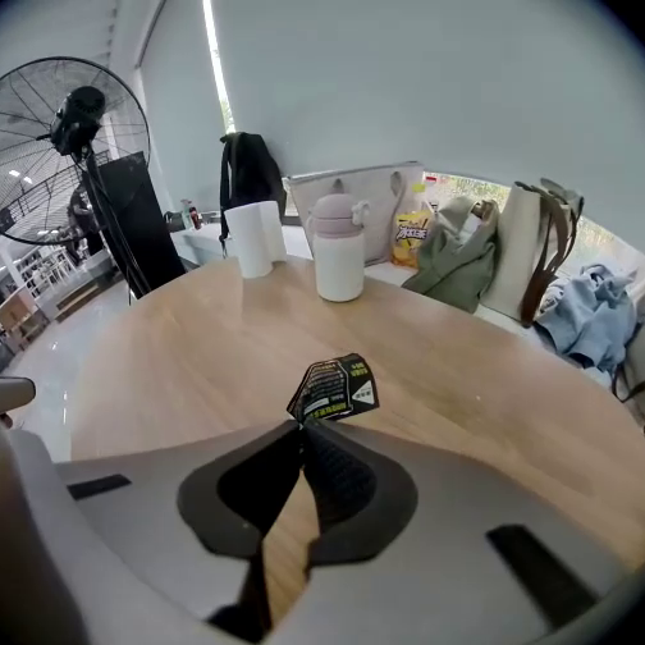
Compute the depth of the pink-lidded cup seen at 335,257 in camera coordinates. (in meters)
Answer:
Approx. 0.227 meters.
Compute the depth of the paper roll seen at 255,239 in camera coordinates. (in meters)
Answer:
Approx. 0.326 meters.
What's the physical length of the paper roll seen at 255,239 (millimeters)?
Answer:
Approx. 131 millimeters.
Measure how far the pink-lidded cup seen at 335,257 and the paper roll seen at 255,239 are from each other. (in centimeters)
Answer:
Approx. 17.5 centimeters.
